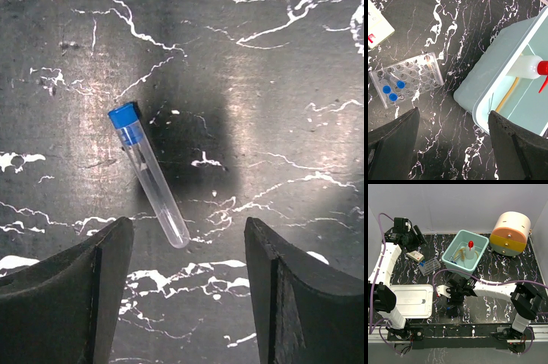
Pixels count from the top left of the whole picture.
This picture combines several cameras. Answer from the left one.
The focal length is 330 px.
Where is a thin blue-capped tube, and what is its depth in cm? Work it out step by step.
Location: (148, 184)
Edge pixels: (120, 107), (182, 247)
Span in pixels = sqrt((182 - 120)**2 + (247 - 107)**2) = 153 px
Real span ~ 8.3 cm
Depth = focal length * real span / span in pixels = 330 * 8.3 / 153 = 17.9 cm
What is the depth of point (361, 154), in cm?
18.7
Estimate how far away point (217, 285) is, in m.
0.21
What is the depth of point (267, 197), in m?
0.19
